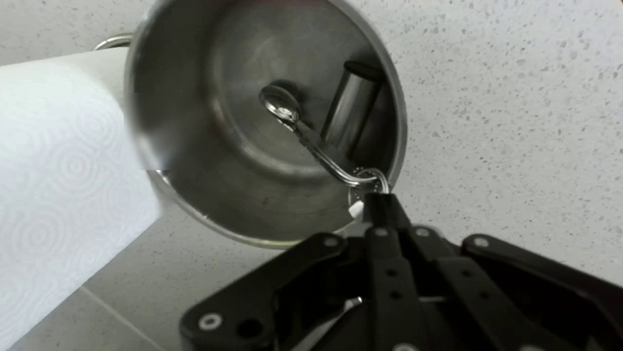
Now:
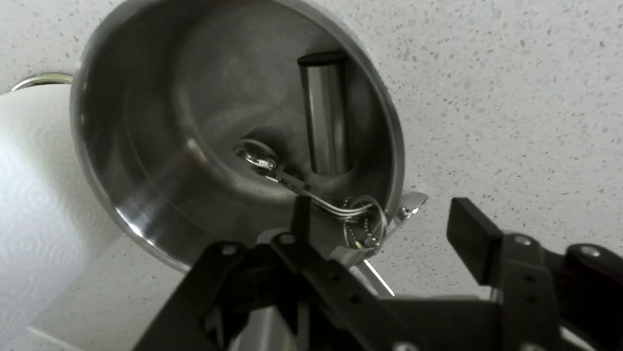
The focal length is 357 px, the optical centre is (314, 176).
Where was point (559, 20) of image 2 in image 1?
[593, 123]
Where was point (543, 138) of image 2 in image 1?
[550, 211]
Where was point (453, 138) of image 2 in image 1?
[477, 190]
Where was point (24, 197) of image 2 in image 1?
[124, 153]
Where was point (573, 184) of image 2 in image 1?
[561, 254]
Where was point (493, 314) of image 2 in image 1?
on the gripper
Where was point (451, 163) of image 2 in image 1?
[468, 210]
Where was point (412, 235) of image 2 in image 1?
hidden
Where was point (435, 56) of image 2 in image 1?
[485, 122]
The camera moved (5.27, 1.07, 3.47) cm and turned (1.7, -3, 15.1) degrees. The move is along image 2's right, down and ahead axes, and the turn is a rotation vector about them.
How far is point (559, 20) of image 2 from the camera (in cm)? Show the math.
In image 1: (593, 123)
Lens distortion: small
Corrected for the turn = (593, 123) rotated by (-1.7, 3, -15.1) degrees = (599, 56)
Disparity in x = 599 - 559 = 40 px
Pixels from centre = 599 - 314 = 285 px
Depth = (focal length × move right - pixels from centre × move ahead) / disparity = (357 × 5.27 - 285 × 3.47) / 40 = (1881.39 - 988.95) / 40 = 892.44 / 40 = 22.3 cm
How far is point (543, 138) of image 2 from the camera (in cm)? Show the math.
In image 1: (550, 211)
Lens distortion: small
Corrected for the turn = (550, 211) rotated by (-1.7, 3, -15.1) degrees = (580, 155)
Disparity in x = 580 - 543 = 37 px
Pixels from centre = 580 - 314 = 266 px
Depth = (focal length × move right - pixels from centre × move ahead) / disparity = (357 × 5.27 - 266 × 3.47) / 37 = (1881.39 - 923.02) / 37 = 958.37 / 37 = 25.9 cm
